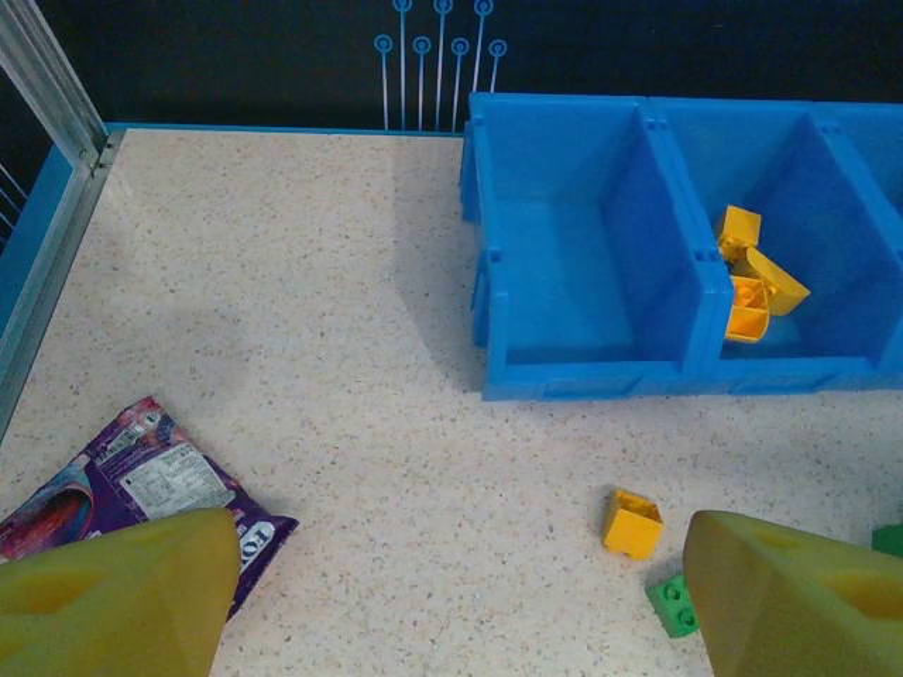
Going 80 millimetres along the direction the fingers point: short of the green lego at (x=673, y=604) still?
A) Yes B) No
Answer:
A)
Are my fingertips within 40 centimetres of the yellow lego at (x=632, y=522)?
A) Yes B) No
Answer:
A)
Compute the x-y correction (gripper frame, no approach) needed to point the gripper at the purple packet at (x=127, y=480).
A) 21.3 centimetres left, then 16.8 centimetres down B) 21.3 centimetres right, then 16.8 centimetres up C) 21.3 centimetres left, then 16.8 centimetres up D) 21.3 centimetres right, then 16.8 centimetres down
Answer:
A)
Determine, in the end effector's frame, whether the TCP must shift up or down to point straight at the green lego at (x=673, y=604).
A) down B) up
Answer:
A)
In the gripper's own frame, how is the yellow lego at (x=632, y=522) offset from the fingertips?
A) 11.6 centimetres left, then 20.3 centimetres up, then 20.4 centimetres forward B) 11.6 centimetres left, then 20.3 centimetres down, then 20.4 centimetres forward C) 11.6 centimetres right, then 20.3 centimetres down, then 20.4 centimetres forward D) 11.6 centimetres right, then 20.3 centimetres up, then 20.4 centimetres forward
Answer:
C)
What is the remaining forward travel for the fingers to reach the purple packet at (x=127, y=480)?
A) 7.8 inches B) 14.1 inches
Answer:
A)
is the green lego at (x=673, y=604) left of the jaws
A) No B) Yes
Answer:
A)
